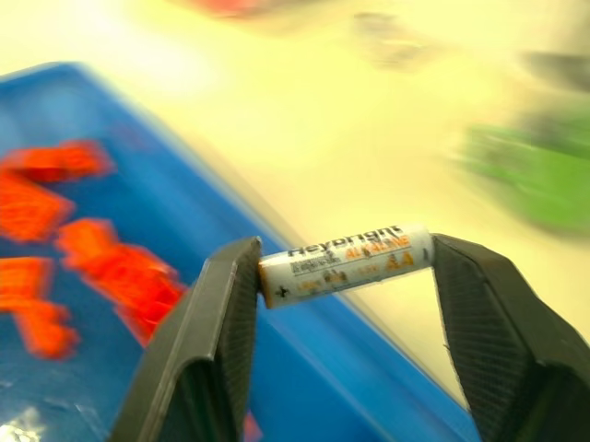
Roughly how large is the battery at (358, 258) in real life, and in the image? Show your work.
Actual size ≈ 4.7 cm
Endpoints: (262, 284), (431, 239)
Size in the image = sqrt((431 - 262)^2 + (284 - 239)^2) = 175 px
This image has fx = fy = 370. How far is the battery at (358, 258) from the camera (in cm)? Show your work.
Distance from the camera = focal length * actual size / size in the image = 370 * 4.7 / 175 = 9.9 cm
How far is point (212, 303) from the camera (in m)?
0.067
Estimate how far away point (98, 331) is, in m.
0.178
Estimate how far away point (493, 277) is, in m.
0.071
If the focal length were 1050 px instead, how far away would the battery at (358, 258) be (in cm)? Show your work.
Distance from the camera = focal length * actual size / size in the image = 1050 * 4.7 / 175 = 28.2 cm
